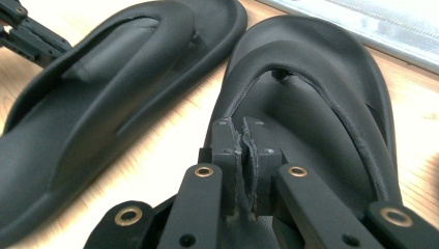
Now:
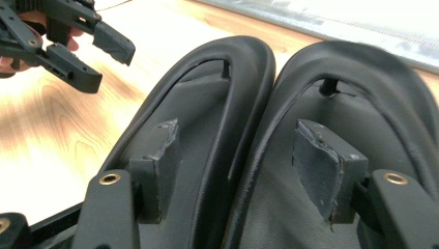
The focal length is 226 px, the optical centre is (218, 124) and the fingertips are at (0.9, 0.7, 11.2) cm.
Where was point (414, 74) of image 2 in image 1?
[365, 56]
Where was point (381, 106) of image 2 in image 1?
[329, 99]
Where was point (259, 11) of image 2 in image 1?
out of view
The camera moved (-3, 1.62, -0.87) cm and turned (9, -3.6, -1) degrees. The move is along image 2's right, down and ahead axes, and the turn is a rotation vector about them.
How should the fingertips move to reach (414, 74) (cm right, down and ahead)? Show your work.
Match in image 1: (365, 56)
Lens distortion: small
With the camera's turn undone = (365, 56) rotated by (-9, 3.6, 1) degrees = (381, 94)
Shift in x = 381 - 414 = -33 px
Pixels from centre = 381 - 218 = 163 px
Depth = (focal length × move right - pixels from centre × move ahead) / shift = (226 × (-3) - 163 × (-0.87)) / (-33) = (-678 - (-141.81)) / (-33) = -536.19 / (-33) = 16.2 cm
Right of the camera ≈ 14.2 cm
Down from the camera ≈ -3.6 cm
Offset = (right, down, depth) - fingertips = (14.2, -3.6, 16.2) - (0.9, 0.7, 11.2) = (13.3, -4.3, 5.0) cm
If I closed now, would that point be between the fingertips? no
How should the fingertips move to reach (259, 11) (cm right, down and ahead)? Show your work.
Match in image 1: out of view, so can't triangulate
Depth by eye ≈ 28.6 cm
Right of the camera = (x - centre x) × depth / focal length = (259 - 218) × 28.6 / 226 = 5.2 cm
Down from the camera = (y - centre y) × depth / focal length = (11 - 124) × 28.6 / 226 = -14.3 cm
Offset = (right, down, depth) - fingertips = (5.2, -14.3, 28.6) - (0.9, 0.7, 11.2) = (4.3, -15.0, 17.4) cm
If I closed now, would that point be between the fingertips? no
